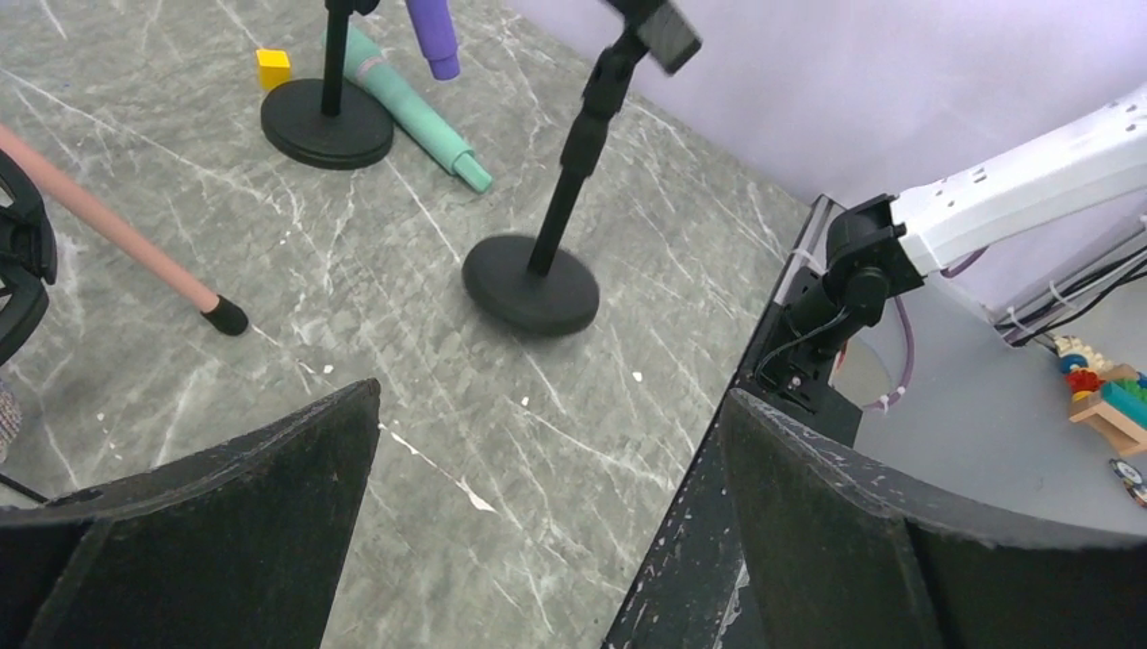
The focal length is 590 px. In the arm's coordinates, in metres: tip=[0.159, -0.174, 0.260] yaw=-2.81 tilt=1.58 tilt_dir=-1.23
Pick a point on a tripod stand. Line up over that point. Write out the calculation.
Tripod stand: at (528, 280)
Spot straight below the gripper: (416, 624)
Error right in the picture ≈ 0.036 m
Error up in the picture ≈ 0.238 m
Picture right, in the arm's axes = (cos(yaw), sin(yaw)) = (cos(-2.81), sin(-2.81)) = (-0.946, -0.326)
Picture up, in the arm's axes = (-sin(yaw), cos(yaw)) = (0.326, -0.946)
Move = error right × picture right + error up × picture up = 0.036 × (-0.946, -0.326) + 0.238 × (0.326, -0.946) = (0.044, -0.237) m
Goal = tip + move = (0.159, -0.174) + (0.044, -0.237) = (0.203, -0.411) m
Distance to move = √(0.044² + (-0.237)²) = 0.241 m
Lined up to begin with (within 0.02 m)? 0.241 ≥ 0.02, so no
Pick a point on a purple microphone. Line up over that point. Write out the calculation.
Purple microphone: at (444, 46)
Spot straight below the gripper: (416, 624)
Error right in the picture ≈ -0.068 m (measured in the arm's xy plane; from this camera angle, the point appears right of the landing spot)
Error up in the picture ≈ 0.404 m
Picture right, in the arm's axes = (cos(yaw), sin(yaw)) = (cos(-2.81), sin(-2.81)) = (-0.946, -0.326)
Picture up, in the arm's axes = (-sin(yaw), cos(yaw)) = (0.326, -0.946)
Move = error right × picture right + error up × picture up = -0.068 × (-0.946, -0.326) + 0.404 × (0.326, -0.946) = (0.196, -0.360) m
Goal = tip + move = (0.159, -0.174) + (0.196, -0.360) = (0.355, -0.534) m
Distance to move = √(0.196² + (-0.360)²) = 0.410 m
Lined up to begin with (within 0.02 m)? 0.410 ≥ 0.02, so no
